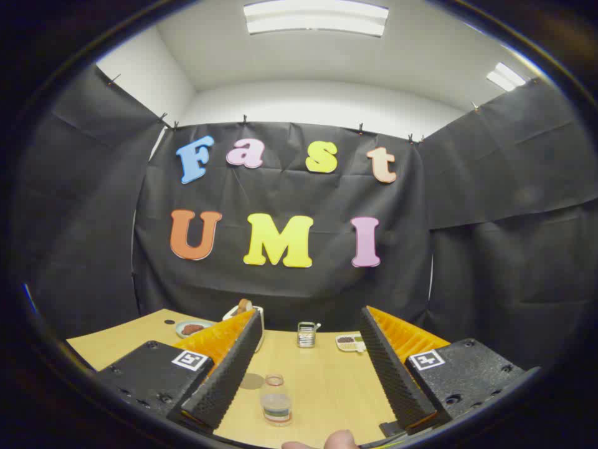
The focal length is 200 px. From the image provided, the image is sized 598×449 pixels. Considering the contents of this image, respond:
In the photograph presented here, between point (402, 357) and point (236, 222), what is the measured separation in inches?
42.16

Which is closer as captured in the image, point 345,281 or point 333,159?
point 345,281

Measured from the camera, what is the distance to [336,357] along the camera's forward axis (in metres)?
0.574

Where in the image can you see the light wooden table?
(331,386)

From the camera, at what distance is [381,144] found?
1224 millimetres

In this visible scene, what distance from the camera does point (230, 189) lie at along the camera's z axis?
1.122 meters

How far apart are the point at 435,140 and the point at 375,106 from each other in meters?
0.730

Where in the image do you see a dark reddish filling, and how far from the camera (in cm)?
(192,328), 70.3 cm

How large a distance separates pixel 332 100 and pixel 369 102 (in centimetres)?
34.4

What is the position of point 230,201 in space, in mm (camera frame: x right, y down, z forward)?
(-385, -153, 1102)

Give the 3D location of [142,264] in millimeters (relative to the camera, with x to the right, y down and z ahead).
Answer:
(-993, 273, 987)

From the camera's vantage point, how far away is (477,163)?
706mm

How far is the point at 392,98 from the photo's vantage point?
4.867 feet

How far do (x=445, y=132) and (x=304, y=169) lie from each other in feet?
3.185

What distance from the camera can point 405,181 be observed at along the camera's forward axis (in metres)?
1.119

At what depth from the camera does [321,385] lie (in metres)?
0.408

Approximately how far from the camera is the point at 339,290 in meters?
0.966

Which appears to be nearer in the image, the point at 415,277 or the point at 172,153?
the point at 415,277

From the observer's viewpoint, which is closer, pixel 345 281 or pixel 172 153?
pixel 345 281
